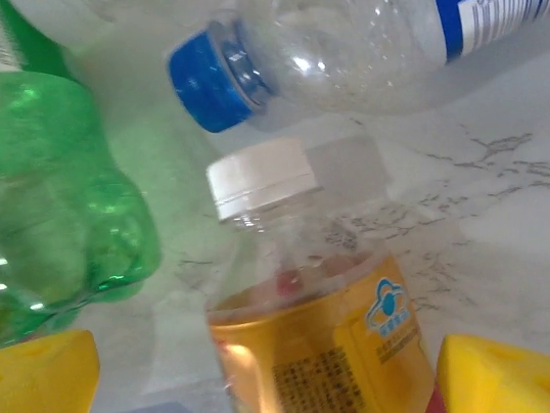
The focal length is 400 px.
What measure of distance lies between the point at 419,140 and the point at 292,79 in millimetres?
54

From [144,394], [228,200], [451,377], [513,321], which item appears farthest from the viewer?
[144,394]

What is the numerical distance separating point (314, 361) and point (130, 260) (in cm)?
6.3

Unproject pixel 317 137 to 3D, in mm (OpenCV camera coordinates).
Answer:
(15, -25, 145)

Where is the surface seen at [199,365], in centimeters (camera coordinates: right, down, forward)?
(-3.0, 6.3, 15.9)

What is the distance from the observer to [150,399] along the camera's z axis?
0.16m

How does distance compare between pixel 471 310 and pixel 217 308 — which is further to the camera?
pixel 471 310

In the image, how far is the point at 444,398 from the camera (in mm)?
94

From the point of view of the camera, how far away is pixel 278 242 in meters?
0.11

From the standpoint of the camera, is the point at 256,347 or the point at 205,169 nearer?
the point at 256,347

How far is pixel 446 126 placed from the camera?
0.449ft

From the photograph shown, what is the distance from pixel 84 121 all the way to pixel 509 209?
14.6 centimetres

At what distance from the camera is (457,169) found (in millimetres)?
137

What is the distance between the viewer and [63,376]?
8.0 cm

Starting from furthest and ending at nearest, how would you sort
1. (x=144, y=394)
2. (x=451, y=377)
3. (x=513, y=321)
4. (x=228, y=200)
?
1. (x=144, y=394)
2. (x=513, y=321)
3. (x=228, y=200)
4. (x=451, y=377)

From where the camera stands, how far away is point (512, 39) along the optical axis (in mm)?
131

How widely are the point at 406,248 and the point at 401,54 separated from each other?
7.0 centimetres

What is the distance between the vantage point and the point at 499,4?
0.09 metres

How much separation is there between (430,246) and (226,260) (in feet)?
0.24

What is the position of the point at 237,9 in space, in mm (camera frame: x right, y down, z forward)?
(-11, -56, 113)

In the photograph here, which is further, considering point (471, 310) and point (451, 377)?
point (471, 310)

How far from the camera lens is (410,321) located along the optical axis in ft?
0.34

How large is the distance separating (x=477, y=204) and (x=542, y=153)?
1.01 inches
